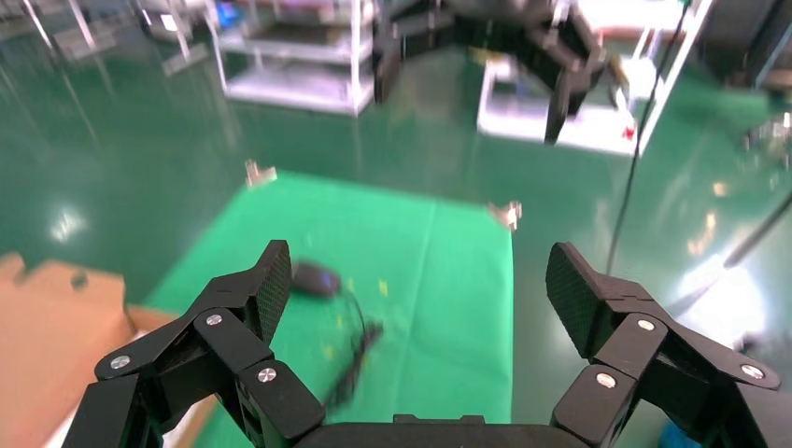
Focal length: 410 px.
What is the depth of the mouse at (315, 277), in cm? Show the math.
Actual span ~ 4.7 cm
Opposite edges: (311, 295), (319, 265)
Span in the image = sqrt((319 - 311)**2 + (295 - 265)**2) = 31 px
Distance from the camera = focal length * actual span / span in the image = 410 * 4.7 / 31 = 62.2 cm
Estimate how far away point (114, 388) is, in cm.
8.4
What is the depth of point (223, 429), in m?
0.493
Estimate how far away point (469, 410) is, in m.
0.521
